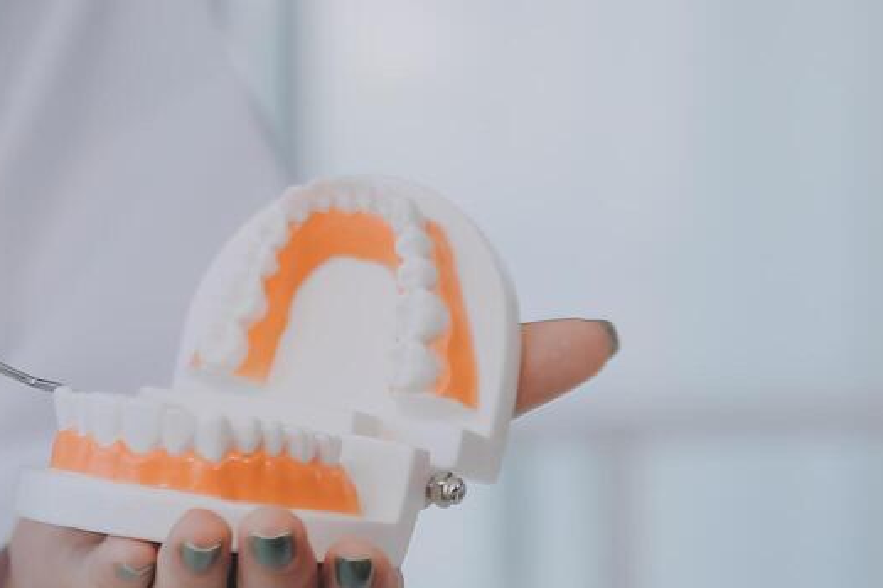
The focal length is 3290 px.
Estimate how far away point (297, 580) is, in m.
0.666
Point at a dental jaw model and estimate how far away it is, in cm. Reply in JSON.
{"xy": [307, 379], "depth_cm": 71.7}
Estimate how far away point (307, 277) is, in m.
0.722
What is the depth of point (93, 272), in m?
0.902
